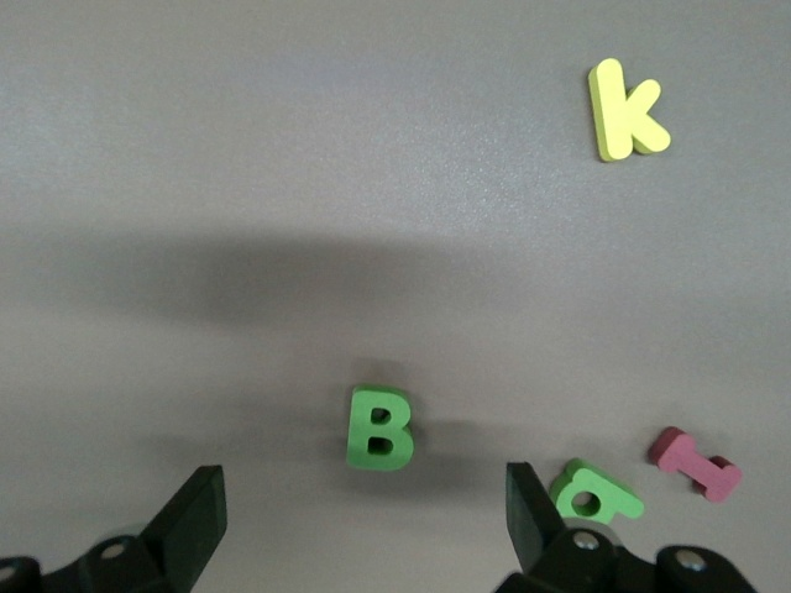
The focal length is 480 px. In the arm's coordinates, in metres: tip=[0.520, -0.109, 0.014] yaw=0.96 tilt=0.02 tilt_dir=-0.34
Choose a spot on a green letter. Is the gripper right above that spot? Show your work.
Green letter: pixel (380, 437)
Spot straight below the gripper: (368, 453)
Offset right in the picture ≈ 0.004 m
Offset up in the picture ≈ 0.003 m
Picture right, in the arm's axes = (cos(yaw), sin(yaw)) = (cos(0.96), sin(0.96)) = (0.574, 0.819)
Picture up, in the arm's axes = (-sin(yaw), cos(yaw)) = (-0.819, 0.574)
Move = offset right × picture right + offset up × picture up = 0.004 × (0.574, 0.819) + 0.003 × (-0.819, 0.574) = (0.000, 0.005) m
Goal = tip + move = (0.520, -0.109) + (0.000, 0.005) = (0.520, -0.104) m
Length of the move = √(0.000² + 0.005²) = 0.005 m
Lined up (within 0.02 m)? 0.005 < 0.02, so yes
